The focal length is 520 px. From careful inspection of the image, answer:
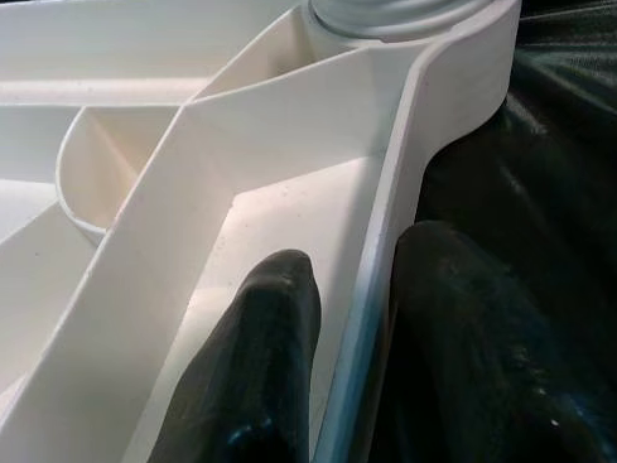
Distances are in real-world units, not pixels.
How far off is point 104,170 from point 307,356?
10.9 cm

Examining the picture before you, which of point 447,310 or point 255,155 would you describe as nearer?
point 447,310

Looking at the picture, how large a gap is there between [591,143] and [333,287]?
7.9 centimetres

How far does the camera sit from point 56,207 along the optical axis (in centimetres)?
14.5

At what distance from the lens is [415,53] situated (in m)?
0.123

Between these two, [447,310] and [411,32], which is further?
[411,32]

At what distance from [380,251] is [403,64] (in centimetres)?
5.9

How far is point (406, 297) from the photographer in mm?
86

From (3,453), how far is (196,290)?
59mm

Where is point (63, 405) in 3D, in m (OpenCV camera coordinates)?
(-0.050, 0.035, 0.106)

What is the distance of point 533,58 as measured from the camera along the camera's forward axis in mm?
155

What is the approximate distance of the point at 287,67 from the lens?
0.541 ft

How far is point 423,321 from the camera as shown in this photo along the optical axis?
3.10 inches

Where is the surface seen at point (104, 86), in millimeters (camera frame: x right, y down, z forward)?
(-89, -63, 220)

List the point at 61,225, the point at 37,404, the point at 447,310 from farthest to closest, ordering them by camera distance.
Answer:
the point at 61,225, the point at 37,404, the point at 447,310

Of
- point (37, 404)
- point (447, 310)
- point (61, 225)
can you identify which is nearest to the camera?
point (447, 310)

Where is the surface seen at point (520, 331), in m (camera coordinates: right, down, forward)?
(0.026, 0.012, 0.064)

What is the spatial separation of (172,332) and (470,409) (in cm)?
9.0

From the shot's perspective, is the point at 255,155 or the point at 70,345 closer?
the point at 70,345

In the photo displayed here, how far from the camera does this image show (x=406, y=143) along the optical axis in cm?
11.0

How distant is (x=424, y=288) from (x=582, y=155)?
0.080 meters

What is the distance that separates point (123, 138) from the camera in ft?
0.524

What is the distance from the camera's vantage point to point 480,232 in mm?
128
